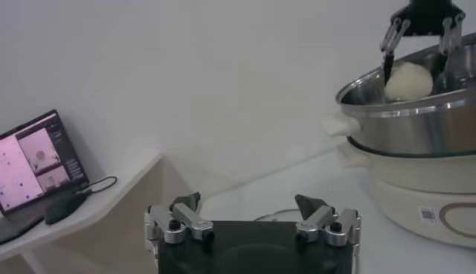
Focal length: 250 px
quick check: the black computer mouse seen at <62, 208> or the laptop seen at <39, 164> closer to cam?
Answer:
The black computer mouse
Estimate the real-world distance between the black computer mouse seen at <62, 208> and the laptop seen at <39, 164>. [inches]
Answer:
15.3 inches
